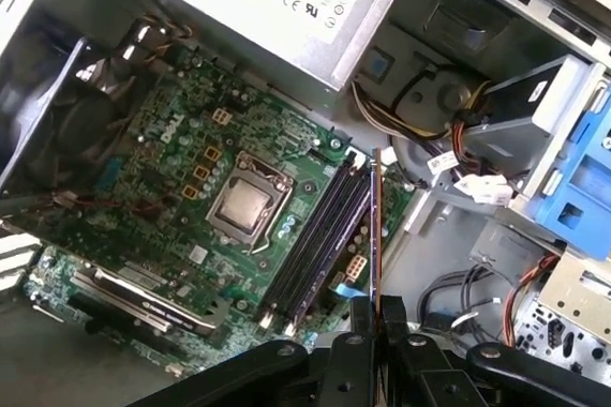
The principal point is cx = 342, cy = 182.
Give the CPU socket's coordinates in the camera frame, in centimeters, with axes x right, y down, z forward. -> (-7.3, 0.9, 35.0)
